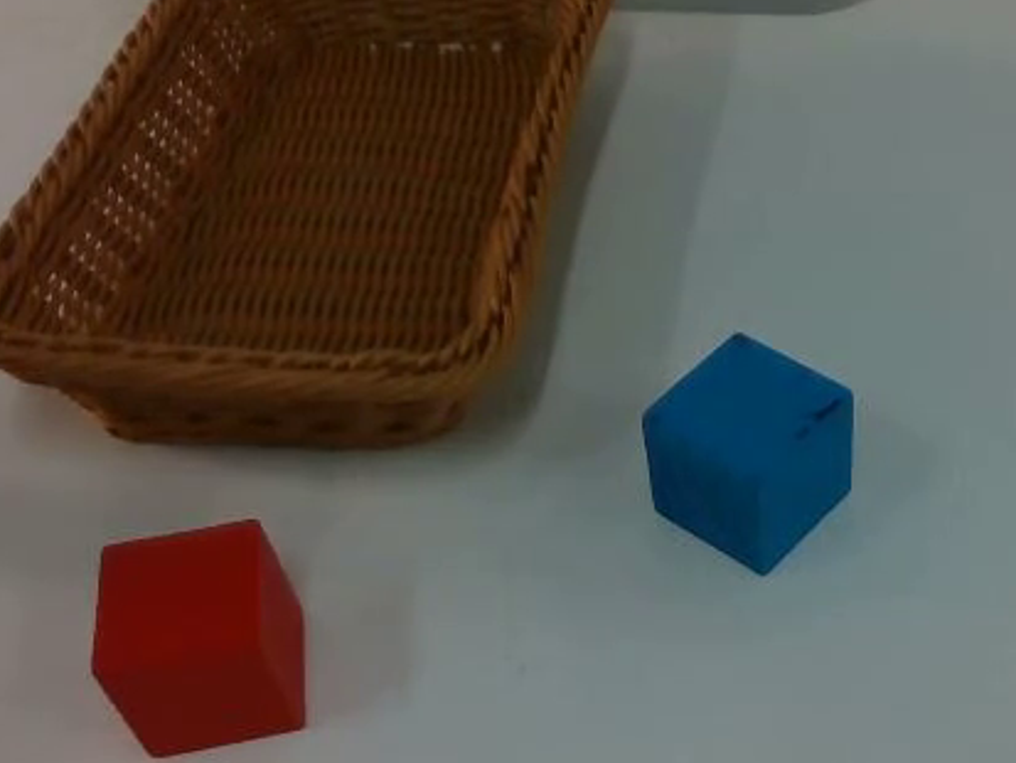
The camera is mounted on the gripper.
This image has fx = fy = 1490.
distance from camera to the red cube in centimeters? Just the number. 43.0
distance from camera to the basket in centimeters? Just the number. 64.2
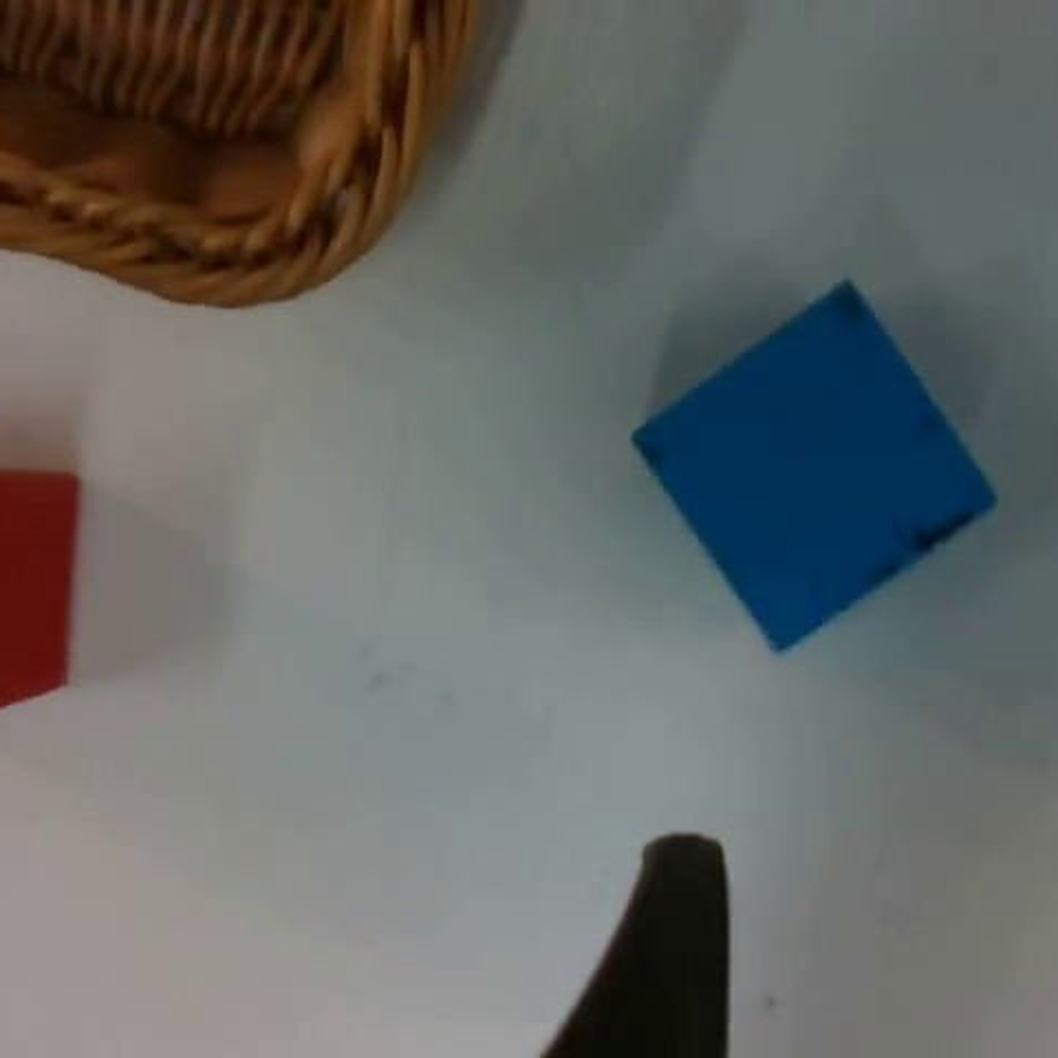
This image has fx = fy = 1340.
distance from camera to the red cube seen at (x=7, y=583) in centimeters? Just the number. 27.6
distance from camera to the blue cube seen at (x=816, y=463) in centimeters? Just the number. 25.3
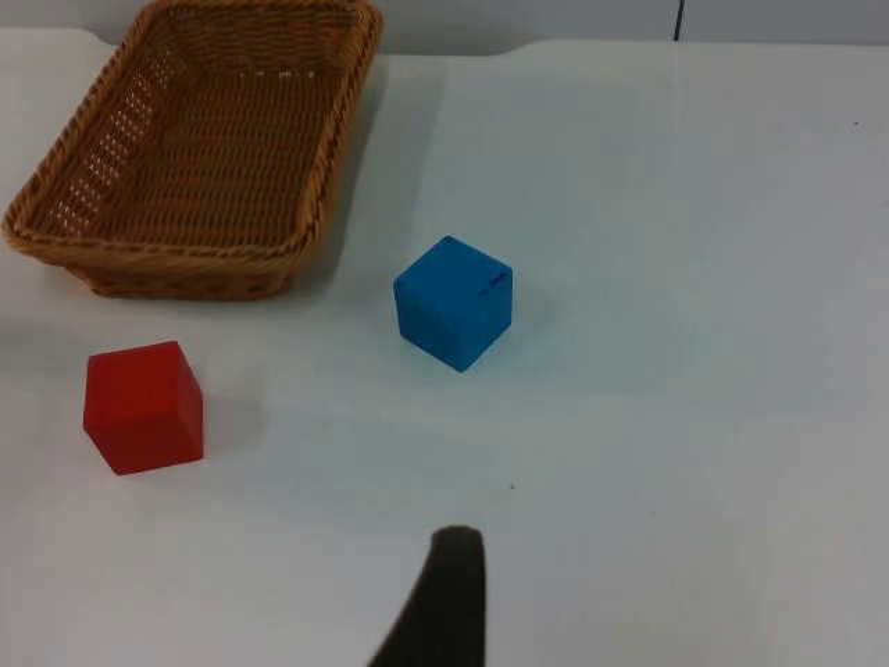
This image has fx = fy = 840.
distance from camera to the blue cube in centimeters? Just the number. 46.7
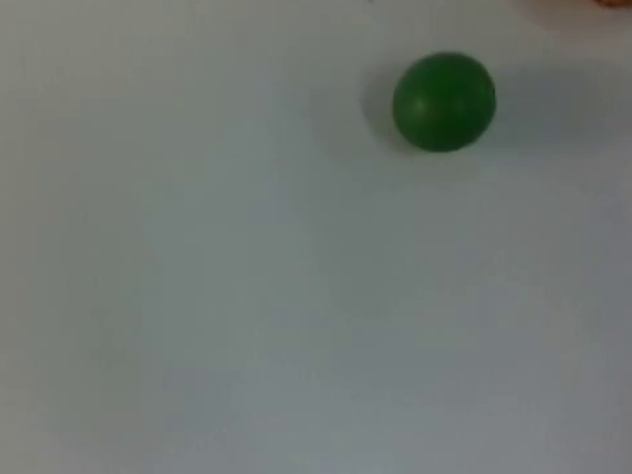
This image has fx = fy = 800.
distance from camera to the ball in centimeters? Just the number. 33.5
